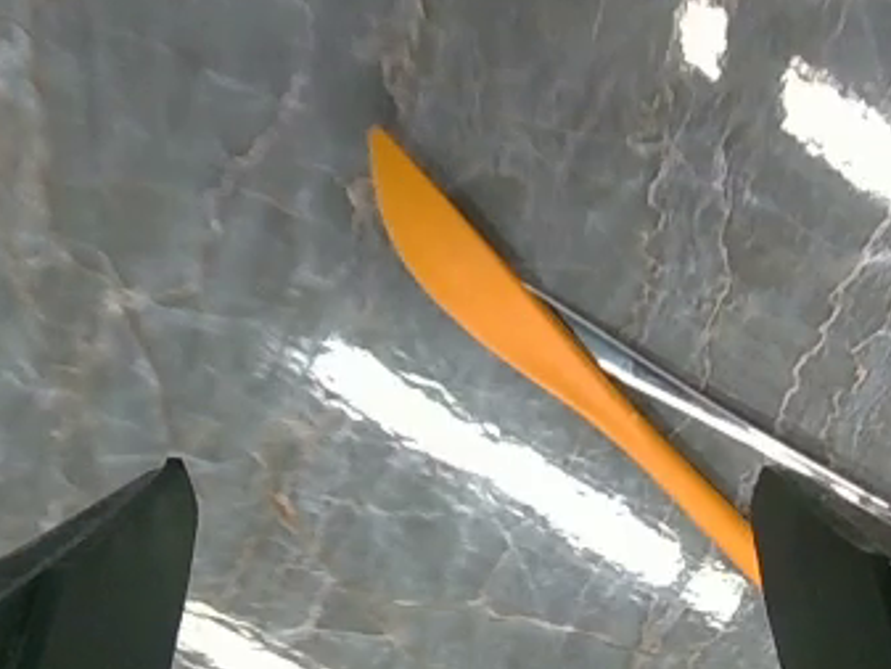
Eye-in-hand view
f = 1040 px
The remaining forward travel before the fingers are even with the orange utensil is 54 millimetres.
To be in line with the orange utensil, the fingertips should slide 4 millimetres to the left.
